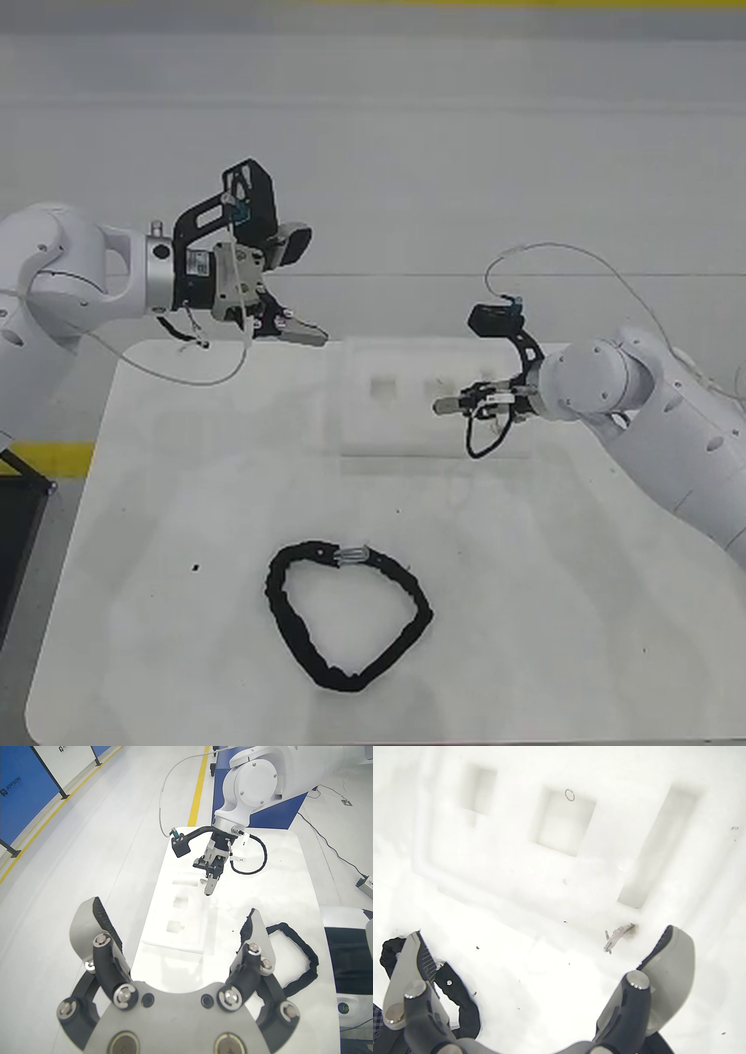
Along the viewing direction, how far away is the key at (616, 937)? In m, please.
Looks like 0.188 m.

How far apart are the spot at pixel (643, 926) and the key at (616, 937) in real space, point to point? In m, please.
Somewhere around 0.024 m.

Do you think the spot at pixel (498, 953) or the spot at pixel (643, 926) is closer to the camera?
The spot at pixel (643, 926).

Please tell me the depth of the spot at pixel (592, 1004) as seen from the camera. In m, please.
0.248 m from the camera.

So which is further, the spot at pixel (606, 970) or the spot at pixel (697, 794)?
It would be the spot at pixel (606, 970).

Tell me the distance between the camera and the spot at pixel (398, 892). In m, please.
I'd estimate 0.303 m.

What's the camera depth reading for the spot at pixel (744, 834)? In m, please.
About 0.150 m.

